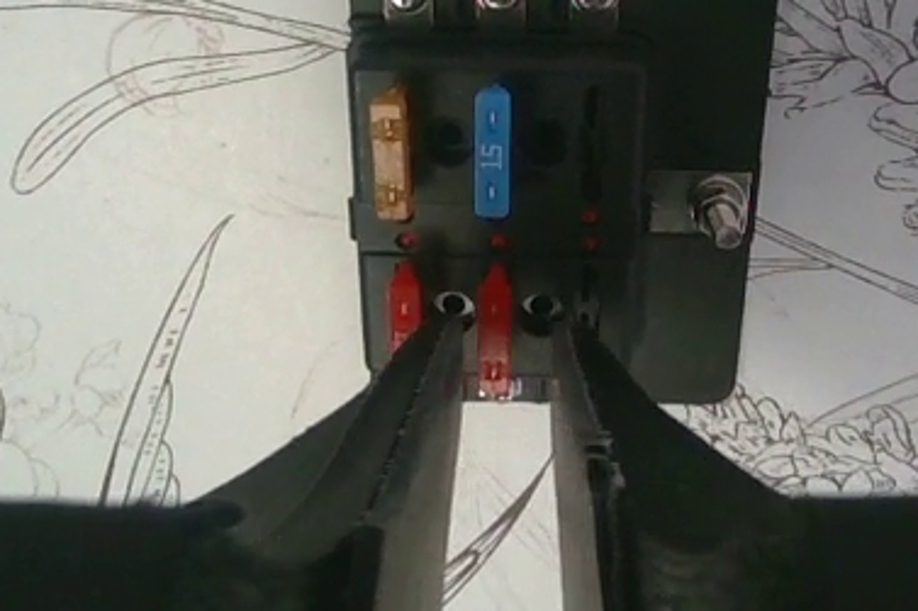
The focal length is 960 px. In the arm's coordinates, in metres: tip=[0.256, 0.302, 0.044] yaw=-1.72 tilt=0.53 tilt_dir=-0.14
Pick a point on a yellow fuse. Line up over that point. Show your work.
Yellow fuse: at (390, 108)
Where the gripper would land: (484, 323)
Offset right in the picture ≈ -0.014 m
Offset up in the picture ≈ 0.036 m
Picture right, in the arm's axes = (cos(yaw), sin(yaw)) = (cos(-1.72), sin(-1.72)) = (-0.149, -0.989)
Picture up, in the arm's axes = (-sin(yaw), cos(yaw)) = (0.989, -0.149)
Move = offset right * picture right + offset up * picture up = -0.014 * (-0.149, -0.989) + 0.036 * (0.989, -0.149) = (0.038, 0.008) m
Target = tip + move = (0.256, 0.302) + (0.038, 0.008) = (0.294, 0.310) m
Distance to move = sqrt(0.038^2 + 0.008^2) = 0.039 m
Lined up to begin with (within 0.02 m)? 0.039 >= 0.02, so no
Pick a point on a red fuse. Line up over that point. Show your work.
Red fuse: at (497, 310)
Where the gripper would land: (484, 323)
Offset right in the picture ≈ 0.002 m
Offset up in the picture ≈ 0.002 m
Picture right, in the arm's axes = (cos(yaw), sin(yaw)) = (cos(-1.72), sin(-1.72)) = (-0.149, -0.989)
Picture up, in the arm's axes = (-sin(yaw), cos(yaw)) = (0.989, -0.149)
Move = offset right * picture right + offset up * picture up = 0.002 * (-0.149, -0.989) + 0.002 * (0.989, -0.149) = (0.002, -0.002) m
Target = tip + move = (0.256, 0.302) + (0.002, -0.002) = (0.258, 0.300) m
Distance to move = sqrt(0.002^2 + (-0.002)^2) = 0.003 m
Lined up to begin with (within 0.02 m)? 0.003 < 0.02, so yes
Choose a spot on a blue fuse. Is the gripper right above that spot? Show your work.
Blue fuse: at (493, 103)
Where the gripper would land: (484, 323)
Offset right in the picture ≈ 0.002 m
Offset up in the picture ≈ 0.037 m
Picture right, in the arm's axes = (cos(yaw), sin(yaw)) = (cos(-1.72), sin(-1.72)) = (-0.149, -0.989)
Picture up, in the arm's axes = (-sin(yaw), cos(yaw)) = (0.989, -0.149)
Move = offset right * picture right + offset up * picture up = 0.002 * (-0.149, -0.989) + 0.037 * (0.989, -0.149) = (0.036, -0.007) m
Target = tip + move = (0.256, 0.302) + (0.036, -0.007) = (0.292, 0.295) m
Distance to move = sqrt(0.036^2 + (-0.007)^2) = 0.037 m
Lined up (within 0.02 m)? 0.037 >= 0.02, so no
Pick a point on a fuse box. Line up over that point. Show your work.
Fuse box: at (556, 103)
Where the gripper would land: (484, 323)
Offset right in the picture ≈ 0.012 m
Offset up in the picture ≈ 0.036 m
Picture right, in the arm's axes = (cos(yaw), sin(yaw)) = (cos(-1.72), sin(-1.72)) = (-0.149, -0.989)
Picture up, in the arm's axes = (-sin(yaw), cos(yaw)) = (0.989, -0.149)
Move = offset right * picture right + offset up * picture up = 0.012 * (-0.149, -0.989) + 0.036 * (0.989, -0.149) = (0.034, -0.017) m
Target = tip + move = (0.256, 0.302) + (0.034, -0.017) = (0.290, 0.285) m
Distance to move = sqrt(0.034^2 + (-0.017)^2) = 0.038 m
Lined up to begin with (within 0.02 m)? 0.038 >= 0.02, so no
